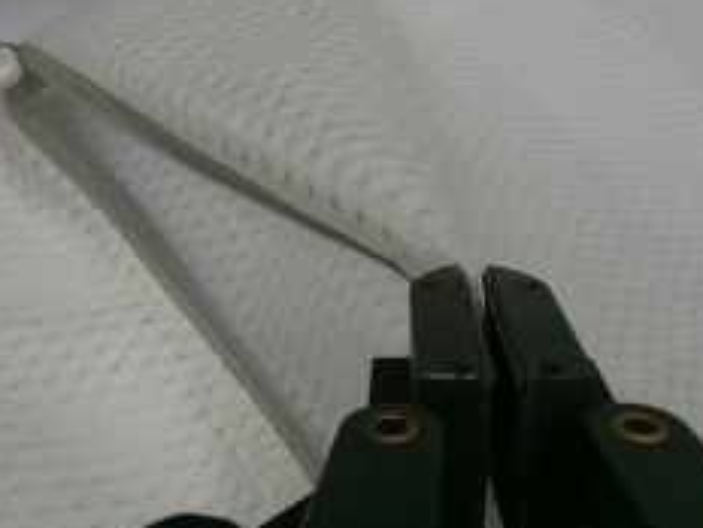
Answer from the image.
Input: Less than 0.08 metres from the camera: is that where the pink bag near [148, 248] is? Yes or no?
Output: No pink bag in view
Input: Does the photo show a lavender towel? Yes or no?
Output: No
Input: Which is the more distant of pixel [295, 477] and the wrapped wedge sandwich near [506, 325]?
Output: Not found
